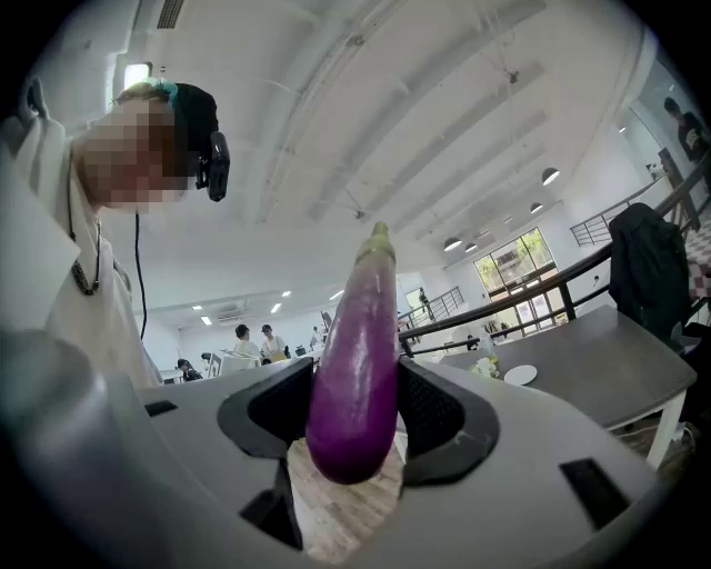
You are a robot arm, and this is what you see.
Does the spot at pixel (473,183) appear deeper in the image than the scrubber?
I don't see the scrubber anywhere in the frame.
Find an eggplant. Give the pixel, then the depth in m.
(359,367), 0.08 m
